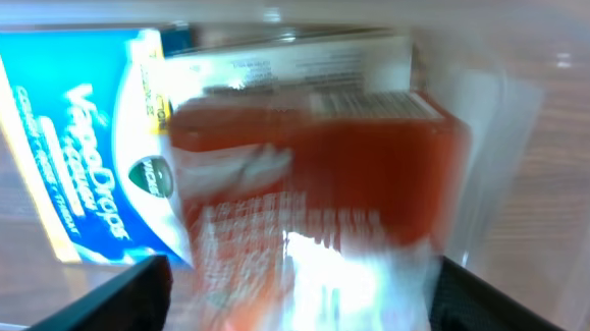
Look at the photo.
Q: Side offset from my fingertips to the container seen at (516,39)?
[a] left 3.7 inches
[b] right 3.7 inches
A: b
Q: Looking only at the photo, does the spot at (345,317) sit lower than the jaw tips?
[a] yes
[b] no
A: a
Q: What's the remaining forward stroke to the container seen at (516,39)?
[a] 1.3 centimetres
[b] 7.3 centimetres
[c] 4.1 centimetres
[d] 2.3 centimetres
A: b
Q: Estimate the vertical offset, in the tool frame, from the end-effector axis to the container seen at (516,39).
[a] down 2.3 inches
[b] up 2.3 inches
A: b
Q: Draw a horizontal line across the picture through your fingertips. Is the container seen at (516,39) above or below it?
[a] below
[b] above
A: b
